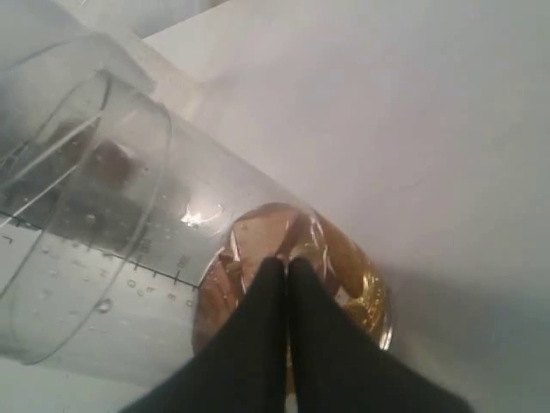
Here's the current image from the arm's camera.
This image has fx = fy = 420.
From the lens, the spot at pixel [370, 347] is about 74 millimeters away.
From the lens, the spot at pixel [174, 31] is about 721 millimeters away.
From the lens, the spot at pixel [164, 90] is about 480 millimeters away.
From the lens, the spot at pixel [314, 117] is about 304 millimeters away.
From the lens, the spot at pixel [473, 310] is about 169 millimeters away.
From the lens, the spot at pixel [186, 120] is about 468 millimeters away.
